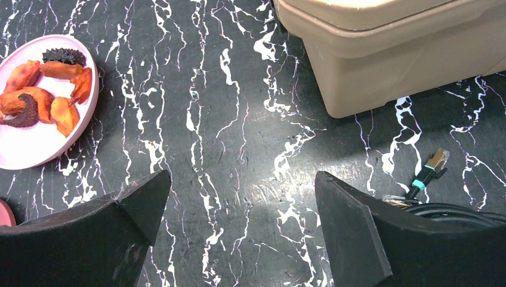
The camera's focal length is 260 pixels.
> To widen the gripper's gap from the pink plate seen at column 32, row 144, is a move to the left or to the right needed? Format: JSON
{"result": "right"}
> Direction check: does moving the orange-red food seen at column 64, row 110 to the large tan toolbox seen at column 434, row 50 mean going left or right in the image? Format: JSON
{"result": "right"}
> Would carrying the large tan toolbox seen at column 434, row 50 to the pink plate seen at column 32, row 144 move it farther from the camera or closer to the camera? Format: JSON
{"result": "farther"}
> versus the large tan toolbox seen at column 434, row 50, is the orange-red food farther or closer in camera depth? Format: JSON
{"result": "farther"}
